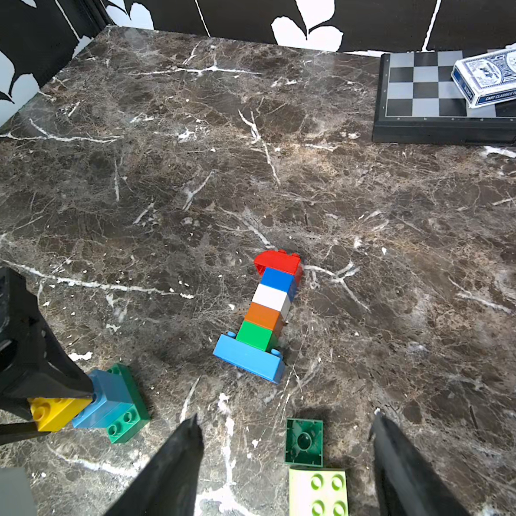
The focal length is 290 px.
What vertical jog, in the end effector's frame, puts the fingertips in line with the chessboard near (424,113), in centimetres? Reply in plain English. Shift 8.1 cm up.
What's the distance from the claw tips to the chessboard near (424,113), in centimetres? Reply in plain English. 40.5 cm.
